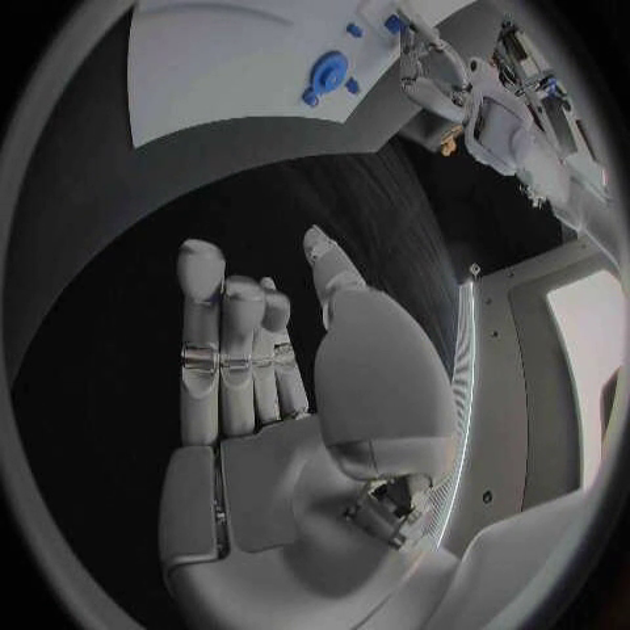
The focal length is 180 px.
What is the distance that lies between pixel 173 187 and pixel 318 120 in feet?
0.88

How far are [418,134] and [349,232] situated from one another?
2.738ft

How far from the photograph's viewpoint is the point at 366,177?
1.16 metres

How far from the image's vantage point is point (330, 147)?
15.30 inches

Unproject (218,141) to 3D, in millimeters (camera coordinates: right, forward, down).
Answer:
(-123, 175, -186)

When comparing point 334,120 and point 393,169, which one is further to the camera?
point 393,169

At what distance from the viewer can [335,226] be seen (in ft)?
2.99

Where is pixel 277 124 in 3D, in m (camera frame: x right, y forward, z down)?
(-0.052, 0.217, -0.242)

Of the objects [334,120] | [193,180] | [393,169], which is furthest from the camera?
[393,169]

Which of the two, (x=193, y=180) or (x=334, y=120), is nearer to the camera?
(x=193, y=180)

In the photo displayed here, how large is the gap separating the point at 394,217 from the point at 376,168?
0.37m

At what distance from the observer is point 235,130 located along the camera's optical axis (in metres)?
0.18

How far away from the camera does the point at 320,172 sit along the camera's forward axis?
888 mm

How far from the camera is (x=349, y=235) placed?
0.97 metres

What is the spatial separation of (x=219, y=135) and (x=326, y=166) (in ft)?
3.07

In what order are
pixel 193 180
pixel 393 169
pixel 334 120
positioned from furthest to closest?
pixel 393 169 > pixel 334 120 > pixel 193 180

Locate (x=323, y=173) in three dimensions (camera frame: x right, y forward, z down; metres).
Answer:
(0.077, 0.899, -0.647)

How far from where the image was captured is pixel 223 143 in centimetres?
18.5

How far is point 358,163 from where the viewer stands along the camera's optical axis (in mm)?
1121

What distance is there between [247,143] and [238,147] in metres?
0.02

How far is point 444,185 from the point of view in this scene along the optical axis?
1943 millimetres

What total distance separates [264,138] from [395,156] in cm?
207.8
